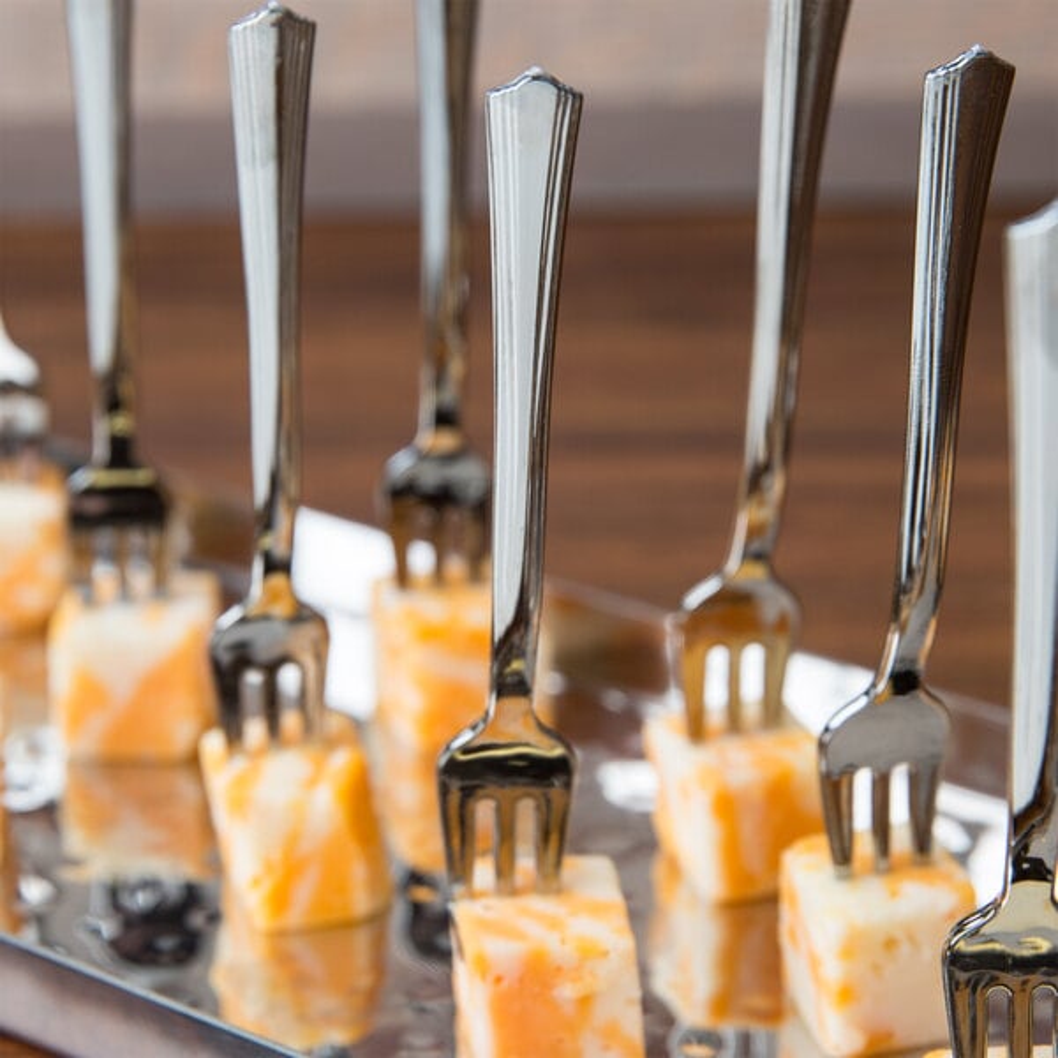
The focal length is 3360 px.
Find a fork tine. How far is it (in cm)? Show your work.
Pixel: (838, 819)
Edge pixels: (834, 776), (843, 873)
Apparent span = sqrt((843 - 834)**2 + (873 - 776)**2) = 97 px
Actual span ~ 1.1 cm
Depth = focal length * actual span / apparent span = 3360 * 1.1 / 97 = 38.1 cm
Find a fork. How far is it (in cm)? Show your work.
Pixel: (522, 485)
Edge pixels: (501, 887), (536, 69)
Apparent span = sqrt((536 - 501)**2 + (887 - 69)**2) = 819 px
Actual span ~ 8.9 cm
Depth = focal length * actual span / apparent span = 3360 * 8.9 / 819 = 36.5 cm
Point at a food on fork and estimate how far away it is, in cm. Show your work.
Pixel: (868, 944)
Edge pixels: (864, 841), (868, 1053)
Apparent span = sqrt((868 - 864)**2 + (1053 - 841)**2) = 212 px
Actual span ~ 2.5 cm
Depth = focal length * actual span / apparent span = 3360 * 2.5 / 212 = 39.6 cm
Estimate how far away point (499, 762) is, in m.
0.381
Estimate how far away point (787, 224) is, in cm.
40.1
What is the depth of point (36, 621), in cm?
53.4
